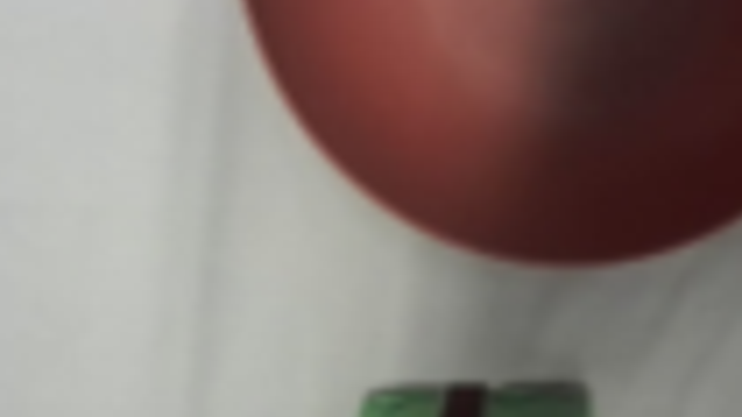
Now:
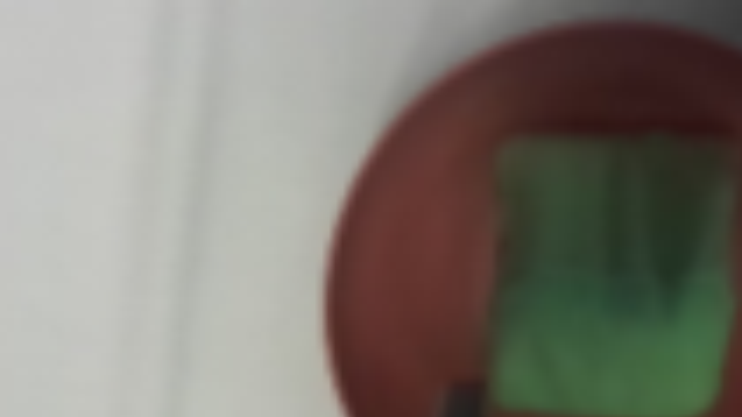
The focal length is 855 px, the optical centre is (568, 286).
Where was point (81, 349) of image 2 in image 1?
out of view
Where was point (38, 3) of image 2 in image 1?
out of view
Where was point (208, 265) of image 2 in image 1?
out of view
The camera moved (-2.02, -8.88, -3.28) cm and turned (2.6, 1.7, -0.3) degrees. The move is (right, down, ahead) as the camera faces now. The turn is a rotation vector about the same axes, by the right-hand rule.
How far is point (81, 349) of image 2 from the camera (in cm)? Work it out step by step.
In image 1: out of view, so can't triangulate
Depth by eye ~ 31.4 cm
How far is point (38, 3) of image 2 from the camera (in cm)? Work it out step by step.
In image 1: out of view, so can't triangulate
Depth by eye ~ 29.2 cm
